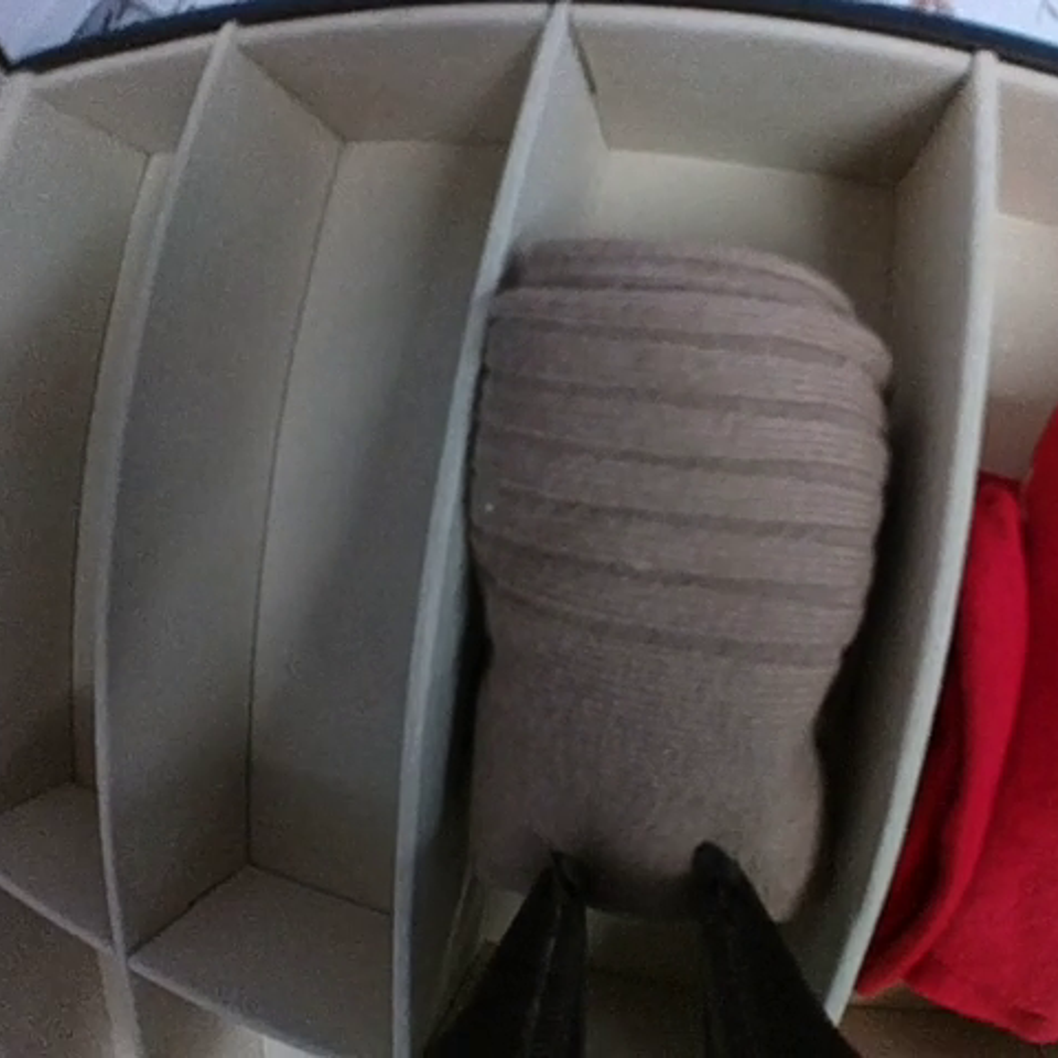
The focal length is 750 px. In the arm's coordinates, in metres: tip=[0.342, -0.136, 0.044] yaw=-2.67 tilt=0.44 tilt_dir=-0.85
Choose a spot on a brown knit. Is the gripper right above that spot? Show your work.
Brown knit: pixel (677, 483)
Going straight down, the gripper lands at: (641, 898)
Gap right in the picture ≈ 0.006 m
Gap up in the picture ≈ 0.056 m
Picture right, in the arm's axes = (cos(yaw), sin(yaw)) = (cos(-2.67), sin(-2.67)) = (-0.891, -0.454)
Picture up, in the arm's axes = (-sin(yaw), cos(yaw)) = (0.454, -0.891)
Move = gap right * picture right + gap up * picture up = 0.006 * (-0.891, -0.454) + 0.056 * (0.454, -0.891) = (0.020, -0.053) m
Goal = tip + move = (0.342, -0.136) + (0.020, -0.053) = (0.362, -0.189) m
Length of the move = sqrt(0.020^2 + (-0.053)^2) = 0.057 m
Lined up (within 0.02 m)? 0.057 >= 0.02, so no
